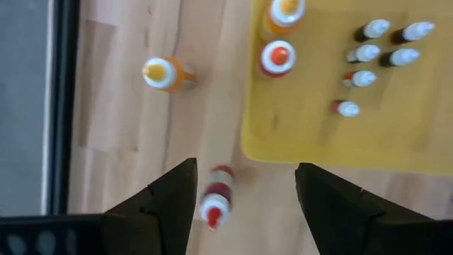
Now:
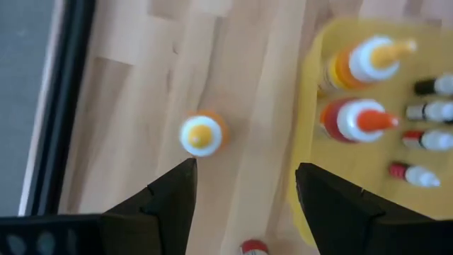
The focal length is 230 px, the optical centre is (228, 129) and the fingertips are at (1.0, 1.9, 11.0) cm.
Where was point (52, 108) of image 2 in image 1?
[57, 69]
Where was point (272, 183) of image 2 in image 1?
[234, 120]
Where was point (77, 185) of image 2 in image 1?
[83, 128]
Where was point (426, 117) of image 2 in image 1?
[357, 59]
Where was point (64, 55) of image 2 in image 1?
[60, 19]
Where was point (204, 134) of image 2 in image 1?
[160, 72]
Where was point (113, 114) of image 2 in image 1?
[105, 68]
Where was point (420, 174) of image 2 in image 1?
[346, 106]
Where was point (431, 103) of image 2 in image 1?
[361, 46]
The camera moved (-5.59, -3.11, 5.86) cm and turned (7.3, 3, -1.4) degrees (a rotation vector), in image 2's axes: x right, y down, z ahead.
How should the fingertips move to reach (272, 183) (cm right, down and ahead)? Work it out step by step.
Same point in image 1: (234, 120)
Lens distortion: small
Without the rotation = (234, 120) rotated by (-7.3, -3, 1.4) degrees = (222, 149)
Disparity in x = 222 - 272 = -50 px
Pixels from centre = 222 - 228 = -6 px
Depth = (focal length · move right - pixels from centre · move ahead) / disparity = (230 · (-5.59) - (-6) · 5.86) / (-50) = (-1285.7 - (-35.16)) / (-50) = -1250.54 / (-50) = 25.0 cm
Right of the camera = (x - centre x) · depth / focal length = (272 - 228) · 25.0 / 230 = 4.8 cm
Down from the camera = (y - centre y) · depth / focal length = (183 - 129) · 25.0 / 230 = 5.9 cm
From the fingertips = (right, down, depth) - fingertips = (4.8, 5.9, 25.0) - (1.0, 1.9, 11.0) = (3.8, 4.0, 14.0) cm
Would closing now pinch that exact spot? no
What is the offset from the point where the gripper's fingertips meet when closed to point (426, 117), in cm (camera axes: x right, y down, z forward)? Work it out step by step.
Same point in image 1: (357, 59)
Lens distortion: small
Without the rotation = (357, 59) rotated by (-7.3, -3, 1.4) degrees = (339, 94)
Disparity in x = 339 - 426 = -87 px
Pixels from centre = 339 - 228 = 111 px
Depth = (focal length · move right - pixels from centre · move ahead) / disparity = (230 · (-5.59) - 111 · 5.86) / (-87) = (-1285.7 - 650.46) / (-87) = -1936.16 / (-87) = 22.3 cm
Right of the camera ≈ 19.5 cm
Down from the camera ≈ -1.2 cm
From the fingertips = (right, down, depth) - fingertips = (19.5, -1.2, 22.3) - (1.0, 1.9, 11.0) = (18.5, -3.1, 11.3) cm
Would closing now pinch that exact spot? no
